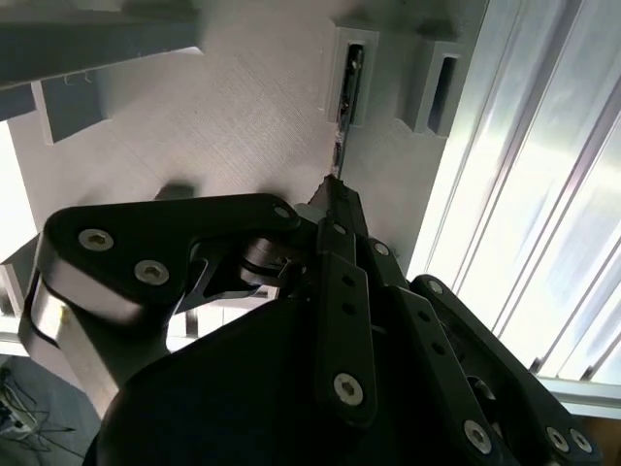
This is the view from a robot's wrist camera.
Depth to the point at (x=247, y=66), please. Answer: 16.6 cm.
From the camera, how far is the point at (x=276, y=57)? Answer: 16.4 cm.
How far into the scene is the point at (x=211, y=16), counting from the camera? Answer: 15.6 cm.
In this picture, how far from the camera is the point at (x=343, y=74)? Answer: 14.5 cm.
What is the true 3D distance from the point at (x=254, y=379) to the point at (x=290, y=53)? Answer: 13.9 cm.
